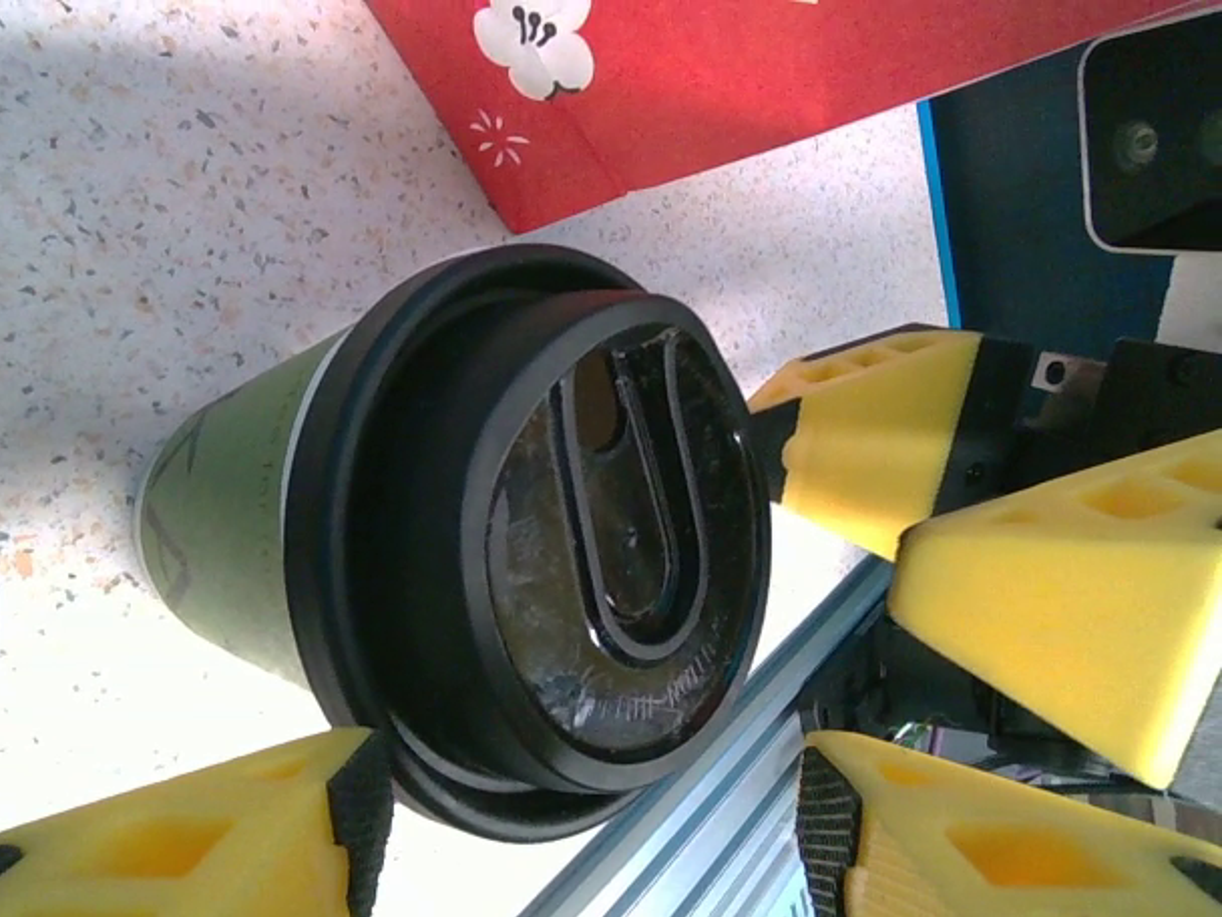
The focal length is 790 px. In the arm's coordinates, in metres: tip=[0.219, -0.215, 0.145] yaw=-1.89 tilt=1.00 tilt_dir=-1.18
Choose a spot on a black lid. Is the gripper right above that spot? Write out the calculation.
Black lid: at (549, 533)
Spot straight below the gripper: (538, 757)
Offset right in the image: about 0.004 m
Offset up in the image: about 0.029 m
Image right, in the arm's axes = (cos(yaw), sin(yaw)) = (cos(-1.89), sin(-1.89)) = (-0.314, -0.949)
Image up, in the arm's axes = (-sin(yaw), cos(yaw)) = (0.949, -0.314)
Move = offset right * image right + offset up * image up = 0.004 * (-0.314, -0.949) + 0.029 * (0.949, -0.314) = (0.026, -0.013) m
Goal = tip + move = (0.219, -0.215) + (0.026, -0.013) = (0.245, -0.228) m
Distance to move = sqrt(0.026^2 + (-0.013)^2) = 0.029 m
Lined up (within 0.02 m)? 0.029 >= 0.02, so no
